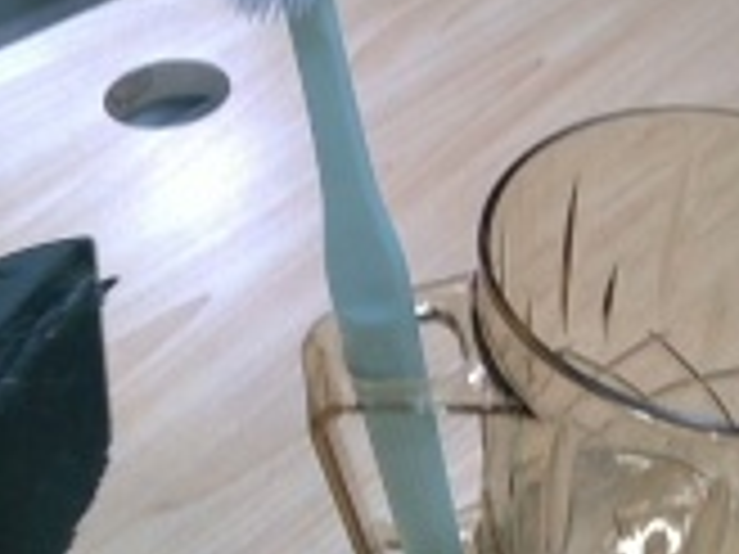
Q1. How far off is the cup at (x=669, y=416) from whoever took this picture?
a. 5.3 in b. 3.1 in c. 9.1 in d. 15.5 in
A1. a

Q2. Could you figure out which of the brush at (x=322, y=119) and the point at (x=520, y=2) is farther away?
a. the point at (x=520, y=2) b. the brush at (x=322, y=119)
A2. a

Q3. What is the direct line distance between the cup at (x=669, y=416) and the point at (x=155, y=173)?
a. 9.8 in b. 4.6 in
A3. a

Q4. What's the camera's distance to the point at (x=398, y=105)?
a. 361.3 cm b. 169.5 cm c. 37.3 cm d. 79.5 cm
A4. c

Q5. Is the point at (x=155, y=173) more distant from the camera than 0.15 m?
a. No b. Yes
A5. b

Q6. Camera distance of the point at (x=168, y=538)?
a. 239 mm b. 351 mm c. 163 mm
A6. a

